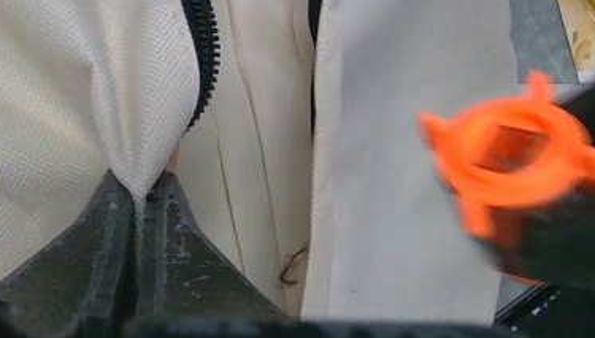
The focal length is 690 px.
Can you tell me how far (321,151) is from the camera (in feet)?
0.758

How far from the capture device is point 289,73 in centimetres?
23.9

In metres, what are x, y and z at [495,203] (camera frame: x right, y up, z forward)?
(0.039, -0.007, 0.148)

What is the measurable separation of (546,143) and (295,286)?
109 millimetres

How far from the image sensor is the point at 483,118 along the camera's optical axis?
156 millimetres

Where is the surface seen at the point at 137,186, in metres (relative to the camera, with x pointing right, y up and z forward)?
(-0.030, -0.003, 0.125)

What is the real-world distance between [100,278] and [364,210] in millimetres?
188

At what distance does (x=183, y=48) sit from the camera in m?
0.134

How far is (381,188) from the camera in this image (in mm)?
277

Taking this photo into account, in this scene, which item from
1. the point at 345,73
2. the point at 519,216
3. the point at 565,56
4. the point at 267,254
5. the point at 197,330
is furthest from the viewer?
the point at 565,56

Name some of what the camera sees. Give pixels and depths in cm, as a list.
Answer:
- zipper [189, 5]: 14.3 cm

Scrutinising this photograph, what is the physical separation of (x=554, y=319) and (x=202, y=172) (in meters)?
0.283

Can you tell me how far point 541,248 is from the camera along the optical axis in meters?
0.151

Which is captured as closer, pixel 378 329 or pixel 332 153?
pixel 378 329

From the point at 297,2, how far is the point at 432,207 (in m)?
0.111

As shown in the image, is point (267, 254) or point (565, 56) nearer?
point (267, 254)

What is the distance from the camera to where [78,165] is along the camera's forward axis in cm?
16.5

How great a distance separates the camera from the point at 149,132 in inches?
5.06
